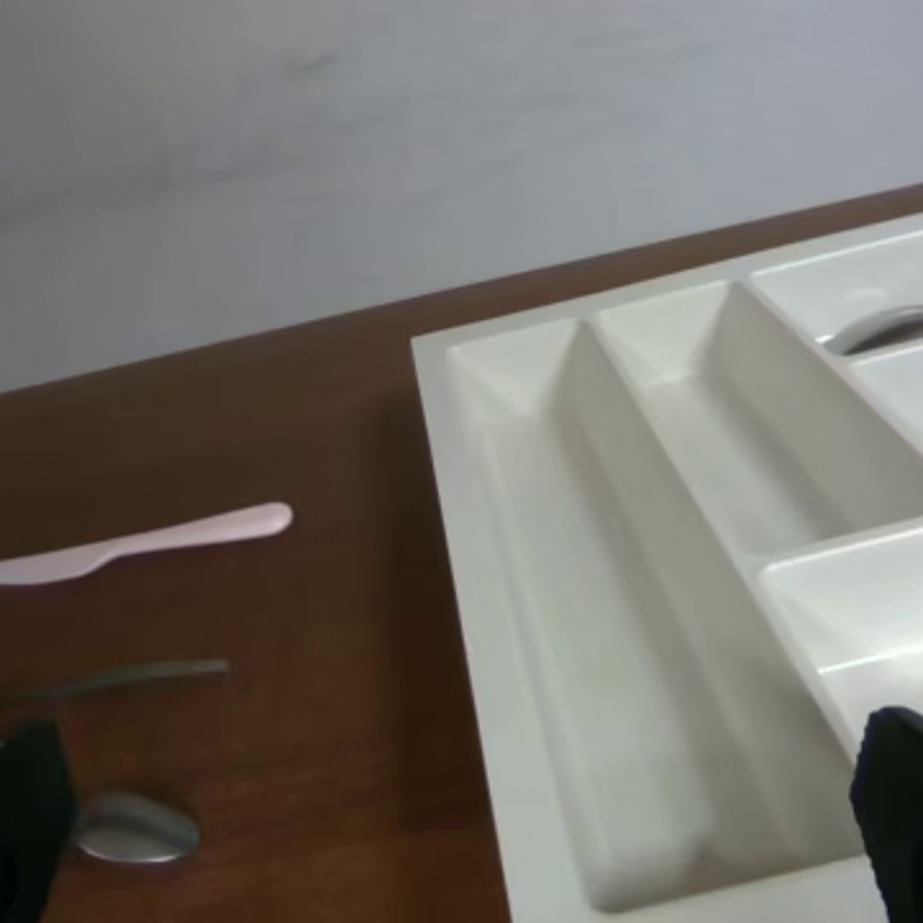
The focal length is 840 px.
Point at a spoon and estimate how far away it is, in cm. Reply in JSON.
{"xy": [134, 831], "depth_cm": 28.0}
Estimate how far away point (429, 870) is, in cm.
25.6
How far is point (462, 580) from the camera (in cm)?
28.9
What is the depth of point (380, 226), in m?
0.58
